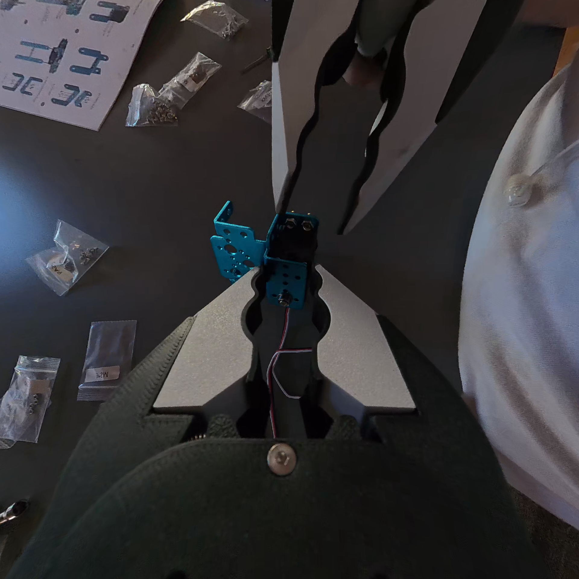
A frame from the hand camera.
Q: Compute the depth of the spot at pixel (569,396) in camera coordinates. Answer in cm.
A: 10.9 centimeters.
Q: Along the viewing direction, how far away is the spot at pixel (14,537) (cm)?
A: 17.5 centimeters.
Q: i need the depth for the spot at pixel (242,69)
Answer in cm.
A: 24.5 centimeters.
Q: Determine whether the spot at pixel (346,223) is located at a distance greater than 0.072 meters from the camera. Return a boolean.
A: True
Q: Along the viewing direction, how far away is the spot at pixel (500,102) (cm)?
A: 19.6 centimeters.
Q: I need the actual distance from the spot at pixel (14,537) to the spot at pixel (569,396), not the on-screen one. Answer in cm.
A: 35.5 centimeters.
